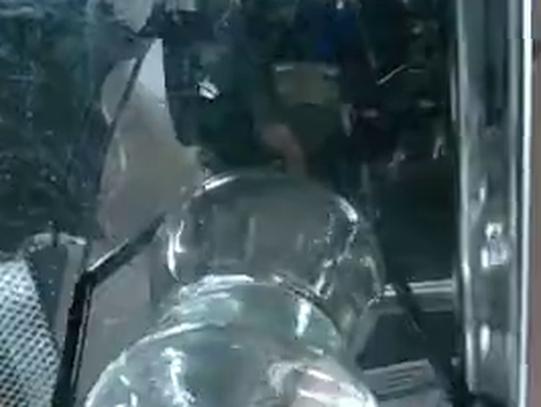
Question: What is the Euclidean distance between the tripod at pixel [70, 375] and the surface at [422, 192]? Tell me briefly.
Answer: About 115mm.

Question: Is the surface at [53, 263] less than 300mm out from the lens? (yes/no)
Answer: yes

Question: Depth to the tripod at pixel [70, 375], please. Tell me briefly.
Answer: Roughly 227mm.

Question: Range to the surface at [375, 277]? Tell me briefly.
Answer: It's about 200mm away.

Question: For the log: distance between the surface at [332, 70] and the surface at [53, 263]? Tell me briefly.
Answer: Estimated: 91mm.

Question: The surface at [422, 192] is how far from the camera? Tell me briefly.
Answer: About 194mm from the camera.

